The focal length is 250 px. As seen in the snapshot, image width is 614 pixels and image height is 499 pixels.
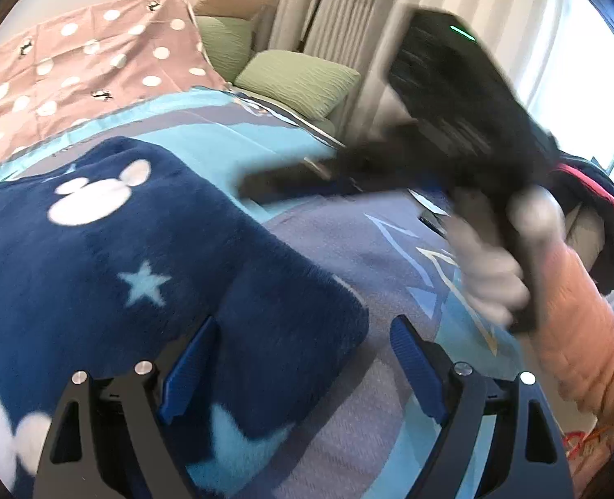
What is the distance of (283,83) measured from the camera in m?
0.88

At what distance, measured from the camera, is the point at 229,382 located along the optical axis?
92 mm

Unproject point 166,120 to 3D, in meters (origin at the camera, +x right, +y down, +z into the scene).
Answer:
(-0.232, -0.214, 0.332)

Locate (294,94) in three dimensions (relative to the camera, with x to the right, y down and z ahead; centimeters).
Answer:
(-4.7, -60.8, 85.6)

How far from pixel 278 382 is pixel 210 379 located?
0.03 metres

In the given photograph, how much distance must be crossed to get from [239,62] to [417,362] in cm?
141.8

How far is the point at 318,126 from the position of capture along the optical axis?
0.91 m

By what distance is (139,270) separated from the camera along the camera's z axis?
0.11 metres

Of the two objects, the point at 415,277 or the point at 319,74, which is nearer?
the point at 415,277

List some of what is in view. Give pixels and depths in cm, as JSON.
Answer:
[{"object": "blue bedspread", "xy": [345, 252], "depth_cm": 20.2}, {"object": "navy fleece garment", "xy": [148, 256], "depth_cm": 11.7}]

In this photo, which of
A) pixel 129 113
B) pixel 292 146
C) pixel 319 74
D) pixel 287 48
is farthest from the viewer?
pixel 287 48

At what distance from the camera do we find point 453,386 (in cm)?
6.1

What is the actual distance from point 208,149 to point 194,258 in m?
0.21

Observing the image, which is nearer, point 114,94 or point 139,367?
point 139,367

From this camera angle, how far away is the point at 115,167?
163 mm

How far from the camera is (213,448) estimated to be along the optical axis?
0.07m

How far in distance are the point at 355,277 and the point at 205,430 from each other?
142mm

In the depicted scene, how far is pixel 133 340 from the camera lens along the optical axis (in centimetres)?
8.7
